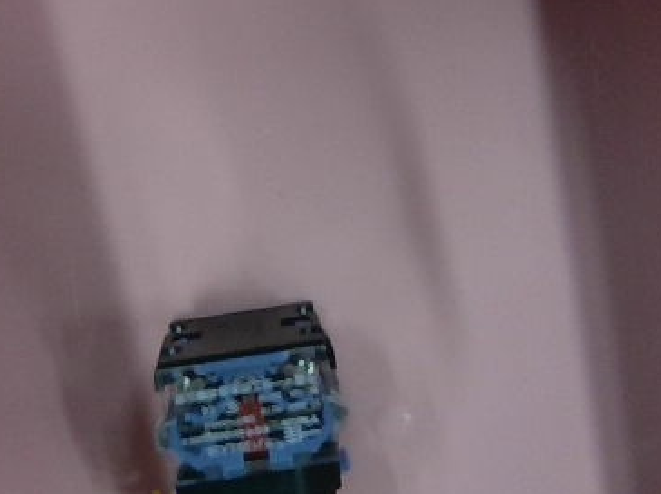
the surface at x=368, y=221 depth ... 0.182 meters.
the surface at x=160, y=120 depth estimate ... 0.171 meters.
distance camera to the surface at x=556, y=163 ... 0.184 meters.
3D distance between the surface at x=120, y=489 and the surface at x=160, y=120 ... 0.084 meters.
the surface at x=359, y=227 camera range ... 0.182 meters.
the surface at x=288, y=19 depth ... 0.170 meters.
